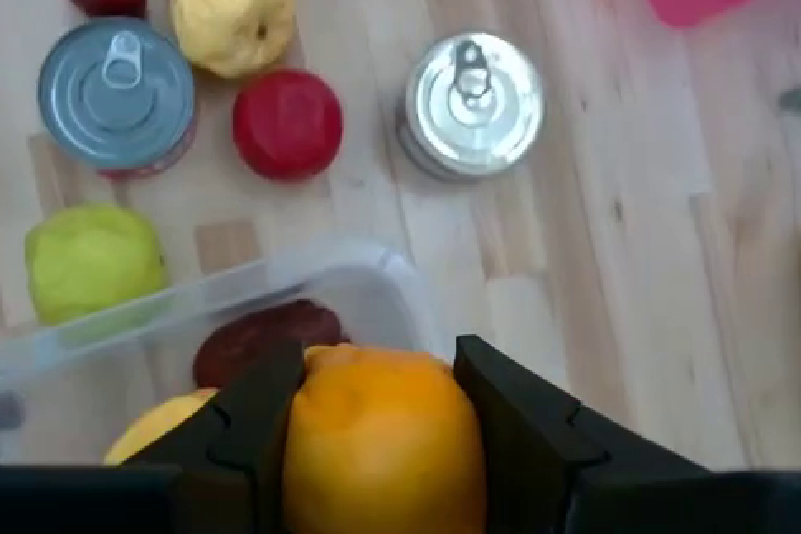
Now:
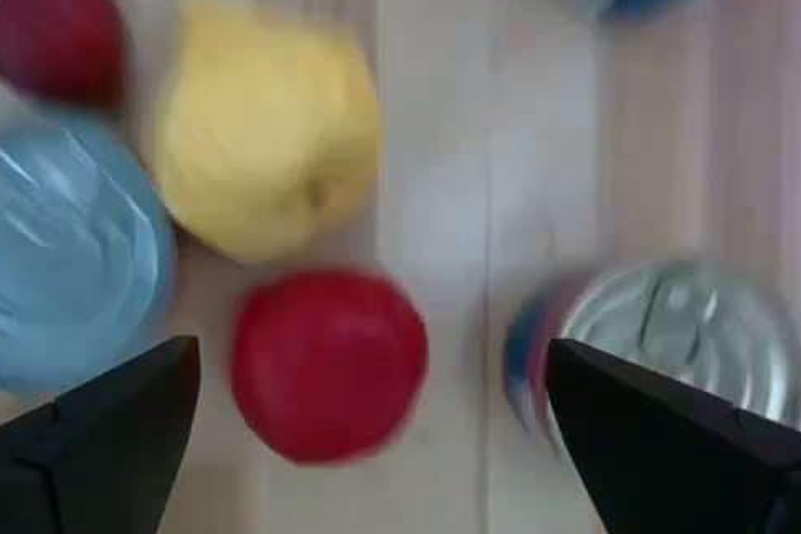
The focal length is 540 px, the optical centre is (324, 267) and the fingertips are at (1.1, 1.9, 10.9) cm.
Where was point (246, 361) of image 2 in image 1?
[242, 124]
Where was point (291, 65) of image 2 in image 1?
out of view
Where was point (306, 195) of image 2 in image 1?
[256, 30]
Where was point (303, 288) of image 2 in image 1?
[265, 82]
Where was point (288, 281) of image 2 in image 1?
[257, 82]
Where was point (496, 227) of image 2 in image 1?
[375, 54]
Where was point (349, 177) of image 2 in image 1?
[277, 19]
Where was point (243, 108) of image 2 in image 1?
out of view
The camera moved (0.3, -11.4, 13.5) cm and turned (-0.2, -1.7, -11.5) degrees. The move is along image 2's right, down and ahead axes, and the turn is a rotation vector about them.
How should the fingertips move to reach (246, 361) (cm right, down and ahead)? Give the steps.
In image 1: (242, 124)
Lens distortion: small
Without the rotation = (242, 124) rotated by (0.2, 1.7, 11.5) degrees = (288, 111)
Shift in y = 111 - 361 = -250 px
Pixels from centre = 111 - 267 = -156 px
Depth = (focal length × move down - pixels from centre × move ahead) / shift = (540 × (-11.4) - (-156) × 13.5) / (-250) = (-6156 - (-2106)) / (-250) = -4050 / (-250) = 16.2 cm
Right of the camera = (x - centre x) × depth / focal length = (246 - 324) × 16.2 / 540 = -2.3 cm
Down from the camera = (y - centre y) × depth / focal length = (361 - 267) × 16.2 / 540 = 2.8 cm
From the fingertips = (right, down, depth) - fingertips = (-2.3, 2.8, 16.2) - (1.1, 1.9, 10.9) = (-3.4, 0.9, 5.3) cm
Would the fingertips close on that exact spot? no
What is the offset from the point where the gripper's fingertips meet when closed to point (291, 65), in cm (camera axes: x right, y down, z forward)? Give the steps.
In image 1: out of view, so can't triangulate
Depth by eye ≈ 14.4 cm
Right of the camera = (x - centre x) × depth / focal length = (291 - 324) × 14.4 / 540 = -0.9 cm
Down from the camera = (y - centre y) × depth / focal length = (65 - 267) × 14.4 / 540 = -5.4 cm
From the fingertips = (right, down, depth) - fingertips = (-0.9, -5.4, 14.4) - (1.1, 1.9, 10.9) = (-2.0, -7.3, 3.5) cm
Would the fingertips close on that exact spot? no
